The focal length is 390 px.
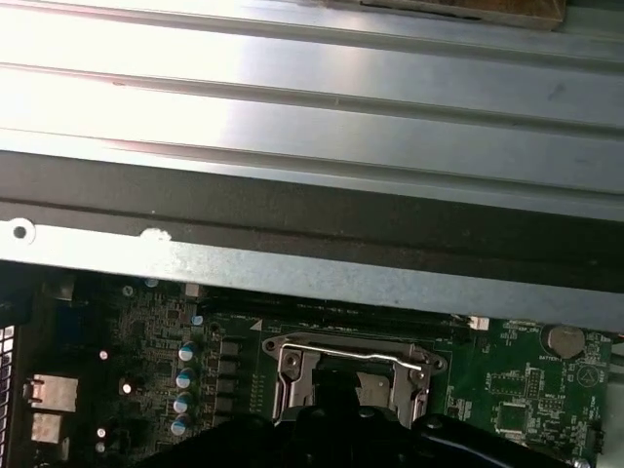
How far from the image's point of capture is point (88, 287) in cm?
21.6

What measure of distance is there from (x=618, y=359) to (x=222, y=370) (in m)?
0.236

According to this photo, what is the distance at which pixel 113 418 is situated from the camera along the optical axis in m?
0.217

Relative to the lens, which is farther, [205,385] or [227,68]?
[227,68]

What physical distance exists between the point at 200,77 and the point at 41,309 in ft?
0.521

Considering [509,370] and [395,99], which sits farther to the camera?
[395,99]

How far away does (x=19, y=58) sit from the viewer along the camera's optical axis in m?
0.231

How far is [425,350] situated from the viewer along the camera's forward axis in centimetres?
21.4

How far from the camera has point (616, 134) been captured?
23.6 centimetres

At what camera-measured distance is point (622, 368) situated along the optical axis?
0.231 m

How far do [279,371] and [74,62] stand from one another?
224 mm

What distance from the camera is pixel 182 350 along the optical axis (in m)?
0.209

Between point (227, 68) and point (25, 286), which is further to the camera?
point (227, 68)

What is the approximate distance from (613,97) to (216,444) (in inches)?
11.34

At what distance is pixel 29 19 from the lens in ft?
0.757

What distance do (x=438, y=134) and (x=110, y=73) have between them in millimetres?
207

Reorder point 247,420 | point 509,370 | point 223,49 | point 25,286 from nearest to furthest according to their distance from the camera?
point 247,420 → point 25,286 → point 509,370 → point 223,49

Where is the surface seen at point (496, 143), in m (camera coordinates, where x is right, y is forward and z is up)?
(0.115, 0.238, 0.059)

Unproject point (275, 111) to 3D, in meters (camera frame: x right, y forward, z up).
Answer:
(-0.023, 0.240, 0.079)

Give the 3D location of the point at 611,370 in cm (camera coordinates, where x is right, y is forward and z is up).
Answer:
(18.2, 23.2, -8.0)

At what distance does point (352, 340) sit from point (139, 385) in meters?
0.123

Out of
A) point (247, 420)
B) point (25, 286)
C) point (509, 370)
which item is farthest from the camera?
point (509, 370)

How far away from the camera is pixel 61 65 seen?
0.234 m
